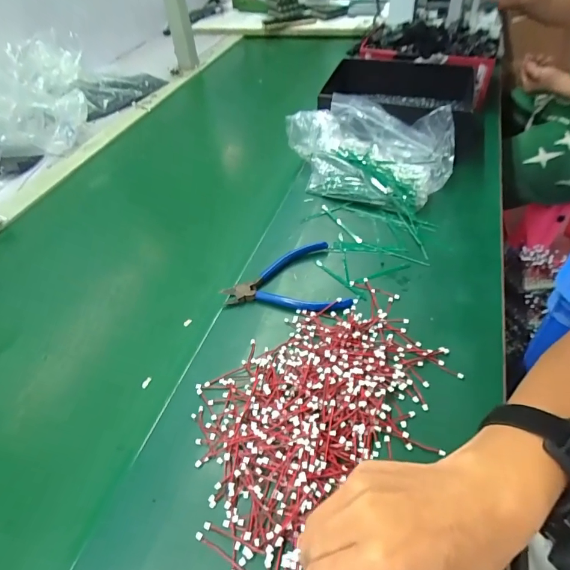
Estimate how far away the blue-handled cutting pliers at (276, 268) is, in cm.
46.4
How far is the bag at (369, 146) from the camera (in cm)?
56.9
